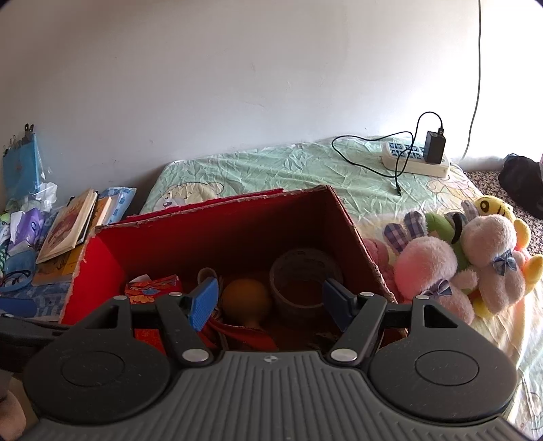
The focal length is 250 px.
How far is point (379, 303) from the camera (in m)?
0.085
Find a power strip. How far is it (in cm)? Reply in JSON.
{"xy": [391, 150], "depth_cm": 53.4}
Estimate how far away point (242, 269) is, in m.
0.340
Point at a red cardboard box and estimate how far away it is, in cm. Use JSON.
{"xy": [236, 236], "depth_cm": 30.4}
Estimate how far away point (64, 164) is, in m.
0.598
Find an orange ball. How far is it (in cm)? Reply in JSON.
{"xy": [246, 300], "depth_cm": 26.9}
